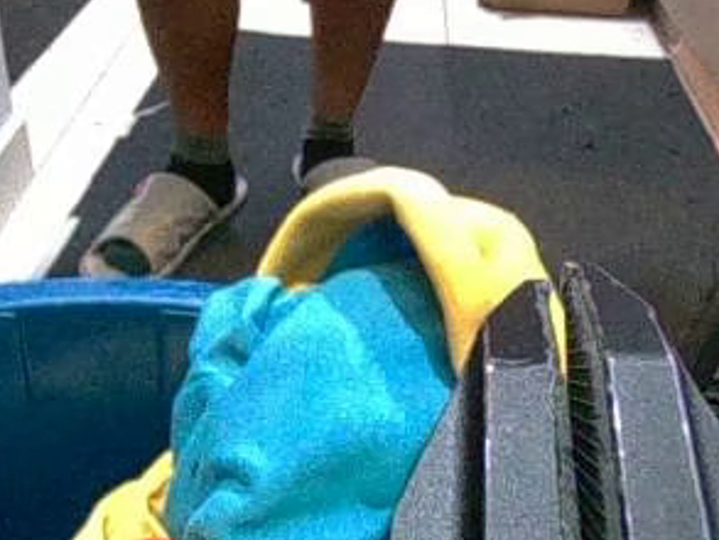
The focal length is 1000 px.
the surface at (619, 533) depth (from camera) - 0.074 meters
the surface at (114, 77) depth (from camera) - 1.657 meters
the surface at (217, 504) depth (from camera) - 0.253 meters
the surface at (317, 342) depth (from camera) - 0.250 meters
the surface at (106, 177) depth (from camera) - 1.391 meters
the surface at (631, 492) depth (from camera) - 0.076 meters
